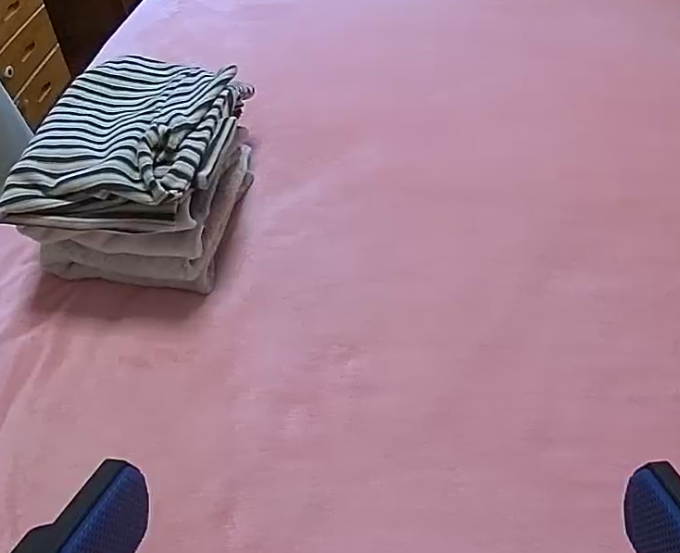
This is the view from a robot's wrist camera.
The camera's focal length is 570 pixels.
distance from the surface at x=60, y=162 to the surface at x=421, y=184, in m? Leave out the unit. 0.428
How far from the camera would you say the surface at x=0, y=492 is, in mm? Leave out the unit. 459
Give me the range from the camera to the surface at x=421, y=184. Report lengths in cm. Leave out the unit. 68.0
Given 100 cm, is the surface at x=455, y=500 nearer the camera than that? yes
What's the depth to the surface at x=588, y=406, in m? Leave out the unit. 0.504
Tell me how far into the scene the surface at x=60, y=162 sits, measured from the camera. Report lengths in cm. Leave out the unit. 59.8
